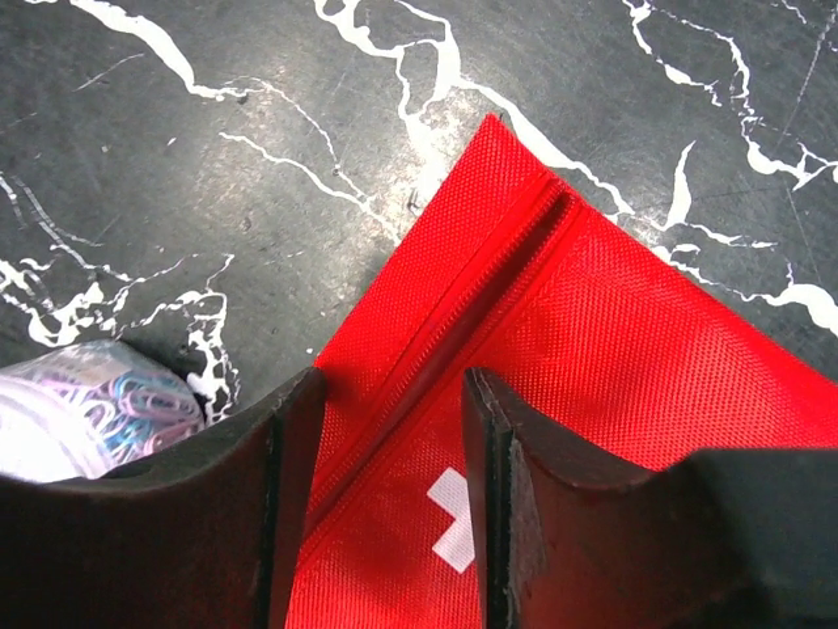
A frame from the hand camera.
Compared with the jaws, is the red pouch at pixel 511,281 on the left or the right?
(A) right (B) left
(A)
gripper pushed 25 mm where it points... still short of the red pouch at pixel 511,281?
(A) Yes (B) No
(B)
